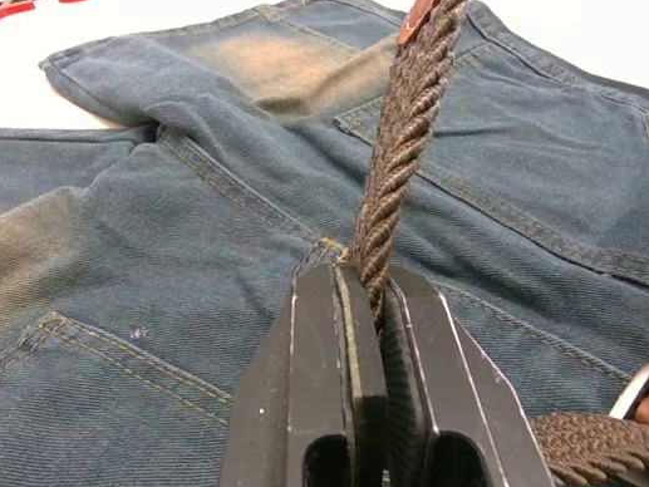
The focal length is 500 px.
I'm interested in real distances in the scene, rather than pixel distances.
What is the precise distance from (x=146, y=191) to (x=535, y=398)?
20.5 cm

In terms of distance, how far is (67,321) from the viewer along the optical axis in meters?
0.205

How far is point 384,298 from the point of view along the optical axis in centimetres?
8.0

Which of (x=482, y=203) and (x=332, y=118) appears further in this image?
(x=332, y=118)

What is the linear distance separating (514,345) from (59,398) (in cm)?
16.9

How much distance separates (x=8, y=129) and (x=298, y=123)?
199 mm

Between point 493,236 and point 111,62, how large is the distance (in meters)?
0.333

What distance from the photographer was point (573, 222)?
9.09 inches

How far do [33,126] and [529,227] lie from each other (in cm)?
32.7

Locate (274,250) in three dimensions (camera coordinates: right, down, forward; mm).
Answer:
(-24, 3, 231)

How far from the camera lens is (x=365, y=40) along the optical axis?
0.413 meters

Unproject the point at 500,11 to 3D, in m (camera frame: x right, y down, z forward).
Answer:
(0.163, -0.216, 0.458)

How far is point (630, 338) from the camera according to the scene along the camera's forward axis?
0.177m

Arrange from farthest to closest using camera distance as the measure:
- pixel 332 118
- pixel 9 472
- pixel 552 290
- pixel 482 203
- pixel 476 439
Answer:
1. pixel 332 118
2. pixel 482 203
3. pixel 552 290
4. pixel 9 472
5. pixel 476 439

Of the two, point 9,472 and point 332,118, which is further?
point 332,118

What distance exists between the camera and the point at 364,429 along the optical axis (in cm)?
6.2

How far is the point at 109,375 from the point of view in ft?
0.618

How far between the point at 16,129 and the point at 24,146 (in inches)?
1.12

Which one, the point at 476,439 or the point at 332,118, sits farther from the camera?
the point at 332,118

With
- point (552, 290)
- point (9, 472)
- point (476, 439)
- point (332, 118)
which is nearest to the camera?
point (476, 439)

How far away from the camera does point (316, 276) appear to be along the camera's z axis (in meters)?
0.082

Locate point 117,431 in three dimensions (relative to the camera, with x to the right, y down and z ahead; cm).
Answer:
(-7.3, 6.6, 17.3)

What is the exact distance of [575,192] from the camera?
0.817 feet
